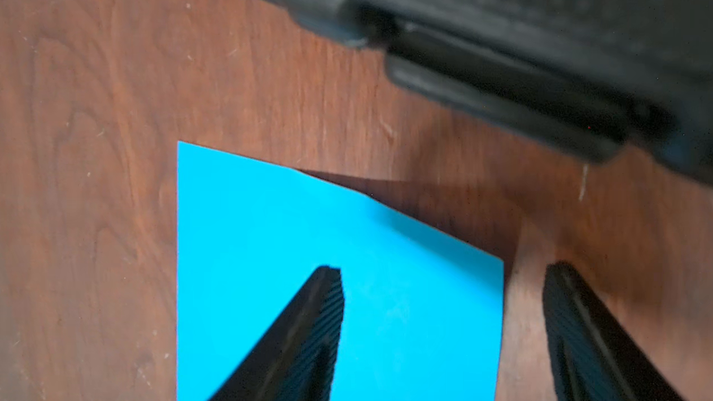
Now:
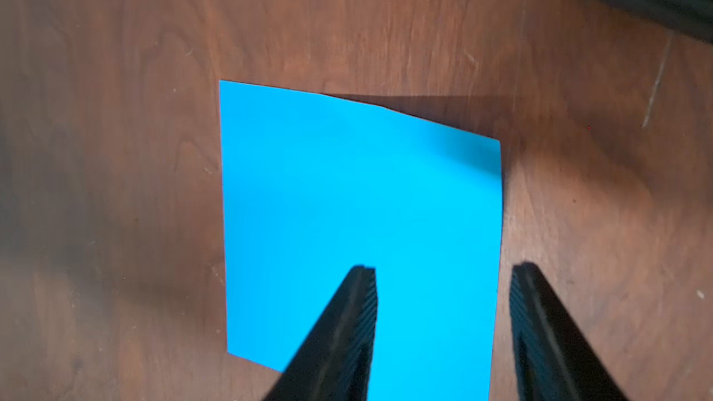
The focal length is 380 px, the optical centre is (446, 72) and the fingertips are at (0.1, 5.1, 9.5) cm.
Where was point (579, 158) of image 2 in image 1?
[513, 236]
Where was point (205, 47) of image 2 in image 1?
[116, 126]
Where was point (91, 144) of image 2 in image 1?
[9, 234]
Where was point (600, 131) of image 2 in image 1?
[535, 208]
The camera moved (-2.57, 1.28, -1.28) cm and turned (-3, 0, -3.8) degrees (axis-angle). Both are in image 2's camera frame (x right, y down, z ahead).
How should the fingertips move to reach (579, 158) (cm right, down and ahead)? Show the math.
Match in image 1: (513, 236)
Lens distortion: small
Without the rotation = (513, 236) rotated by (3, 0, 3.8) degrees = (501, 217)
Parallax in x = 501 − 579 = -78 px
Pixels from centre = 501 − 446 = 55 px
Depth = (focal length × move right − pixels from centre × move ahead) ÷ parallax = (380 × (-2.57) − 55 × (-1.28)) ÷ (-78) = (-976.6 − (-70.4)) ÷ (-78) = -906.2 ÷ (-78) = 11.6 cm
Right of the camera = (x − centre x) × depth ÷ focal length = (579 − 446) × 11.6 ÷ 380 = 4.1 cm
Down from the camera = (y − centre y) × depth ÷ focal length = (158 − 72) × 11.6 ÷ 380 = 2.6 cm
From the fingertips = (right, down, depth) − fingertips = (4.1, 2.6, 11.6) − (0.1, 5.1, 9.5) = (4.0, -2.5, 2.1) cm
Between the fingers? no
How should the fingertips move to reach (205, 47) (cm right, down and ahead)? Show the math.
Match in image 1: (116, 126)
Lens distortion: small
Without the rotation = (116, 126) rotated by (3, 0, 3.8) degrees = (115, 84)
Parallax in x = 115 − 205 = -90 px
Pixels from centre = 115 − 446 = -331 px
Depth = (focal length × move right − pixels from centre × move ahead) ÷ parallax = (380 × (-2.57) − (-331) × (-1.28)) ÷ (-90) = (-976.6 − 423.68) ÷ (-90) = -1400.28 ÷ (-90) = 15.6 cm
Right of the camera = (x − centre x) × depth ÷ focal length = (205 − 446) × 15.6 ÷ 380 = -9.9 cm
Down from the camera = (y − centre y) × depth ÷ focal length = (47 − 72) × 15.6 ÷ 380 = -1.0 cm
From the fingertips = (right, down, depth) − fingertips = (-9.9, -1.0, 15.6) − (0.1, 5.1, 9.5) = (-10.0, -6.1, 6.1) cm
Between the fingers? no
